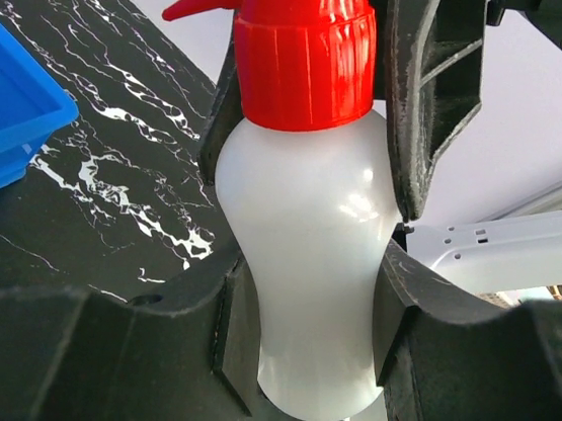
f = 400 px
my fingertips and the red cap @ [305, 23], less than 5.5 cm apart? No
